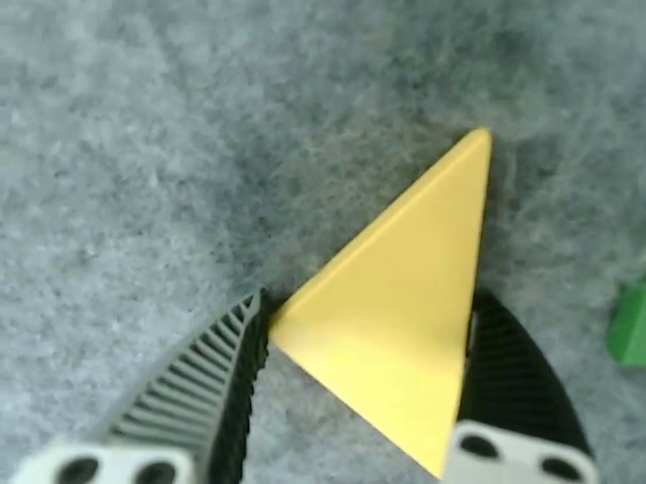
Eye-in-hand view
Okay, how far behind the spot at pixel [199, 394] does the spot at pixel [293, 343] sit? Answer: Approximately 1.0 in
Work out which of the spot at pixel [533, 26] and the yellow triangle located at [404, 323] is closer to the camera. Answer: The spot at pixel [533, 26]
Depth of the spot at pixel [464, 122] from the viewer? Answer: Approximately 3.7 in
Estimate the true distance between the yellow triangle located at [404, 323] and the spot at pixel [464, 122]. Answer: Approximately 1.8 in
So how far away from us is the spot at pixel [625, 42] in this picture? Answer: Approximately 3.4 in
